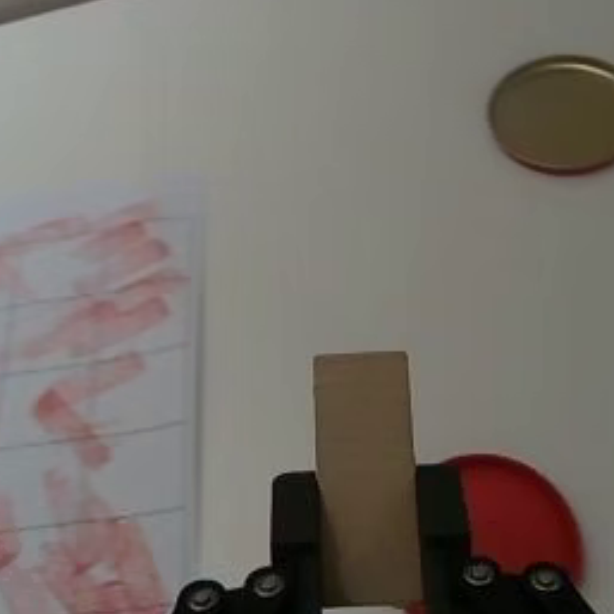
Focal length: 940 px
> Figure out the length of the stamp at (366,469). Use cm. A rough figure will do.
4 centimetres
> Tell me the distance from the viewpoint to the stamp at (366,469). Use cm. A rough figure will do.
16 centimetres
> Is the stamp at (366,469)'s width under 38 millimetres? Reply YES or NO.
YES
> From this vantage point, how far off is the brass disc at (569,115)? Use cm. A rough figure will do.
40 centimetres
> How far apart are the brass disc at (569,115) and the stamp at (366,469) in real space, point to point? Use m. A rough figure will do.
0.28 metres
